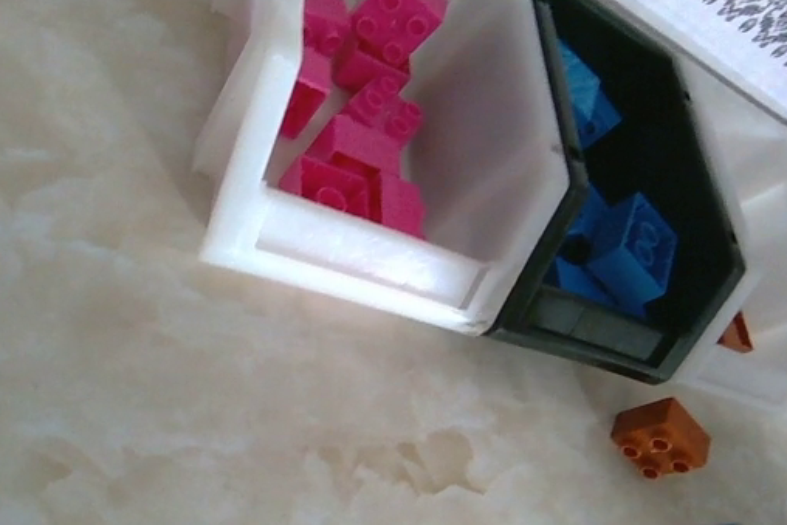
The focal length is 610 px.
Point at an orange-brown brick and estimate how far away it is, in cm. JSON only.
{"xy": [659, 434], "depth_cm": 29.1}
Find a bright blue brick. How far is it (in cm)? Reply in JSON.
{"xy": [634, 247], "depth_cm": 28.1}
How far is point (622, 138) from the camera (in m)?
0.34
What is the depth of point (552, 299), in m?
0.25
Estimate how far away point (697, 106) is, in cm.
32.2
